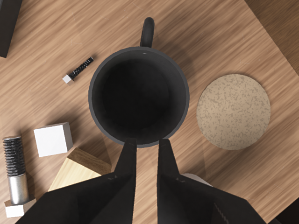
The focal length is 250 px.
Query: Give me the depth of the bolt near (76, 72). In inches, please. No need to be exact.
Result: About 12 in.
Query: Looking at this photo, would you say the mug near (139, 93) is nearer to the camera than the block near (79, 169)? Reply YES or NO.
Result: NO.
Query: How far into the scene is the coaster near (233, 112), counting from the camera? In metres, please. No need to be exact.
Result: About 0.32 m.
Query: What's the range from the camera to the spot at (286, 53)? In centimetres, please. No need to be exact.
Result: About 109 cm.
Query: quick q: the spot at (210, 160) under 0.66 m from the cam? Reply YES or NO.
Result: YES.
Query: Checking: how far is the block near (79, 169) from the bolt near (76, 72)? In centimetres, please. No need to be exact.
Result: About 11 cm.
